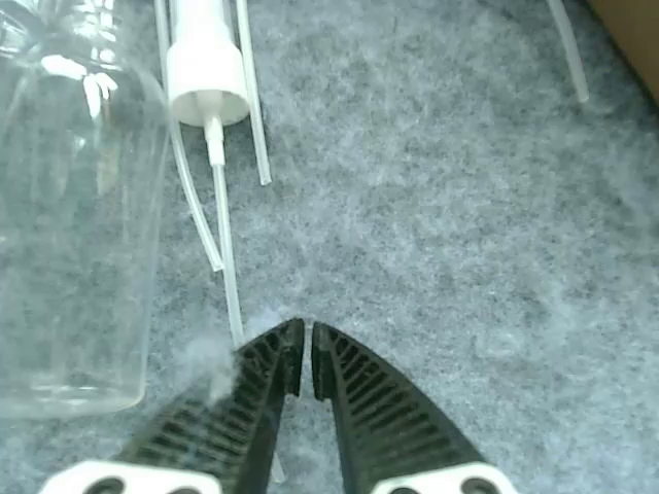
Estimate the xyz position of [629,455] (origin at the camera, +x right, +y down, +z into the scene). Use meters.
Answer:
(0.080, 0.058, 0.129)

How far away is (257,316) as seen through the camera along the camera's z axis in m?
0.138

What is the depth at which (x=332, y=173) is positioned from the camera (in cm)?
14.3

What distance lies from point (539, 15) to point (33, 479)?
20.7 centimetres

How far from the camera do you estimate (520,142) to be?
14.2 cm

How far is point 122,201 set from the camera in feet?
0.475

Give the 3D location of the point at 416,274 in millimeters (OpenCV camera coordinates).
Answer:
(22, 8, 138)

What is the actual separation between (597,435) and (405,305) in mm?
64

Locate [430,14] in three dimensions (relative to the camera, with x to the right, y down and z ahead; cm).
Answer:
(2.9, -7.4, 14.9)

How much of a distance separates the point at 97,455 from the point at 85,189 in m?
0.079

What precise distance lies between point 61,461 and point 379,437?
0.336 ft

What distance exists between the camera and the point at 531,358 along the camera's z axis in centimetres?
13.3

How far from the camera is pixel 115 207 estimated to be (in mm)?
144

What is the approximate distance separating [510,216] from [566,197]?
0.018 m

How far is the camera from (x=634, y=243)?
13.7cm

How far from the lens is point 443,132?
14.3 cm

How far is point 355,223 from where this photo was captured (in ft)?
0.461
